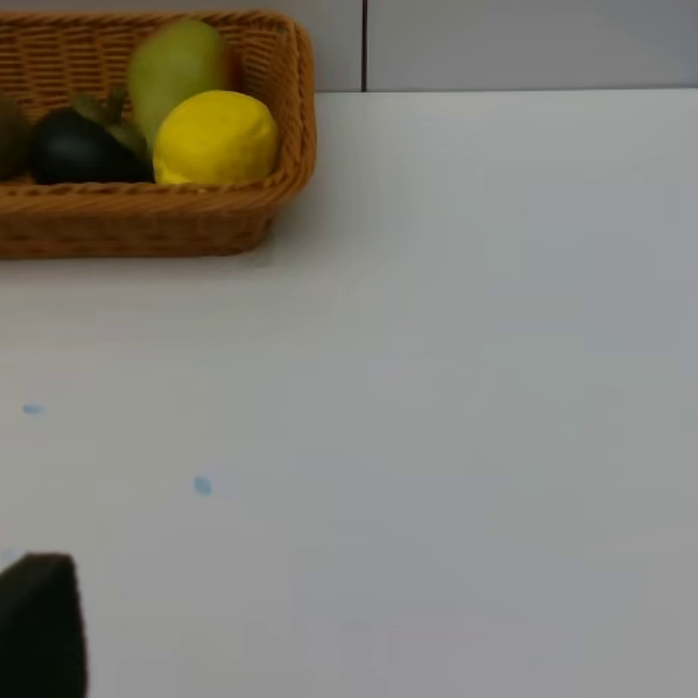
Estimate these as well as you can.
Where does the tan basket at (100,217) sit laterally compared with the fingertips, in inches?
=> 6.1 inches left
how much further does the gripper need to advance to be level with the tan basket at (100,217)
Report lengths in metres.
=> 0.379 metres
